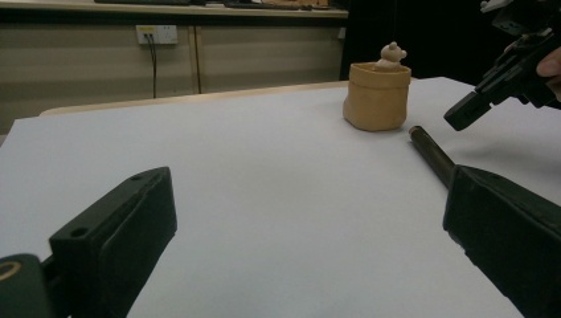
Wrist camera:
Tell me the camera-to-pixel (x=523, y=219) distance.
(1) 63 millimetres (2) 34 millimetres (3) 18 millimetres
1
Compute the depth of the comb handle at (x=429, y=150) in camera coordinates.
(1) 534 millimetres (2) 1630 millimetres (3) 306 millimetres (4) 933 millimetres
3
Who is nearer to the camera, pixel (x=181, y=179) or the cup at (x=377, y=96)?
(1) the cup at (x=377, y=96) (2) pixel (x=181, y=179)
2
